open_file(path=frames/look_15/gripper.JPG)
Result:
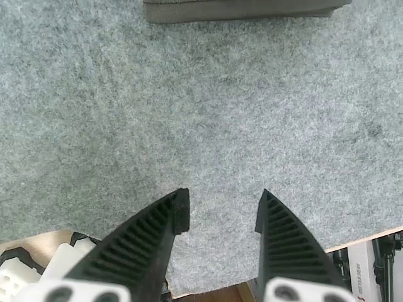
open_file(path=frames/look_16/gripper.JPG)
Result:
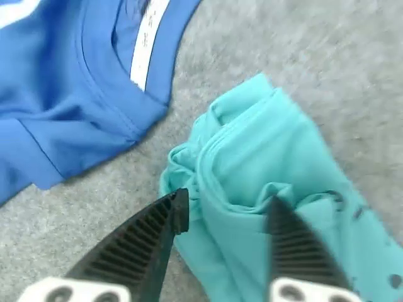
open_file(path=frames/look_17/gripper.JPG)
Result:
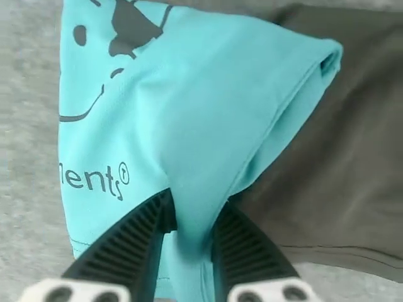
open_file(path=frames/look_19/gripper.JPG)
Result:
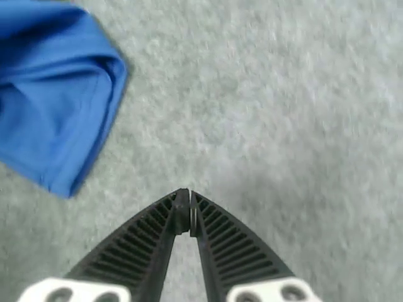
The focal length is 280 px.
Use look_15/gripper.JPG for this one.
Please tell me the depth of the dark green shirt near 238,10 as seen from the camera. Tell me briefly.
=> It's about 19.0 centimetres away.
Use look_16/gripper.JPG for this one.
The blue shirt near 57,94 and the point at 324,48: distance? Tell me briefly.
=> Straight line: 17.2 centimetres.
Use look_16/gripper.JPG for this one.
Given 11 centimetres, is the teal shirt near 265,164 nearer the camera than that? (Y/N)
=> N
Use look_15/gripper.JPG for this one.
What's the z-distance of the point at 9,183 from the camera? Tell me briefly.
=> Close to 20.5 centimetres.
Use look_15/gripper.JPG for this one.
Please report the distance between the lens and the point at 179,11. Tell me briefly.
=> Roughly 18.0 centimetres.
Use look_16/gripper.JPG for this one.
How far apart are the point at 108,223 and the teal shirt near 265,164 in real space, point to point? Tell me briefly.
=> approx 11.2 centimetres
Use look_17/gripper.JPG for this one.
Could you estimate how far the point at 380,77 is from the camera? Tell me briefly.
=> Looks like 18.1 centimetres.
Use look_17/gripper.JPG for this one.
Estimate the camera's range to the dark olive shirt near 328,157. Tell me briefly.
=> 19.1 centimetres.
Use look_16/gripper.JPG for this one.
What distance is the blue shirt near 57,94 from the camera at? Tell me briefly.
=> 17.4 centimetres from the camera.
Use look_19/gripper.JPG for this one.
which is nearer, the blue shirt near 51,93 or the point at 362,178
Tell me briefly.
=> The blue shirt near 51,93 is closer to the camera.
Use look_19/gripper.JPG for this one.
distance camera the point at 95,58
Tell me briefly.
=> Close to 18.7 centimetres.
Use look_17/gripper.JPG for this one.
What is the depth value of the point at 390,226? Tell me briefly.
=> It's 19.8 centimetres away.
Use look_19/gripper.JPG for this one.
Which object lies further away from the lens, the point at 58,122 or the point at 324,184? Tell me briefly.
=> I think the point at 324,184.
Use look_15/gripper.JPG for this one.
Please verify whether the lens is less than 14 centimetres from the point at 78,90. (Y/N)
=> N
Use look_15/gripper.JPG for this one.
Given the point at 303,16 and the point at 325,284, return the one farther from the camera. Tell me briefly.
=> The point at 303,16, I'd say.
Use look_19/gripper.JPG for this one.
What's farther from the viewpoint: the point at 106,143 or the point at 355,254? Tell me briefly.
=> The point at 355,254 lies farther out.
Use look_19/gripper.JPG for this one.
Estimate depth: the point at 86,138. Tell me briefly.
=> Maybe 18.8 centimetres.
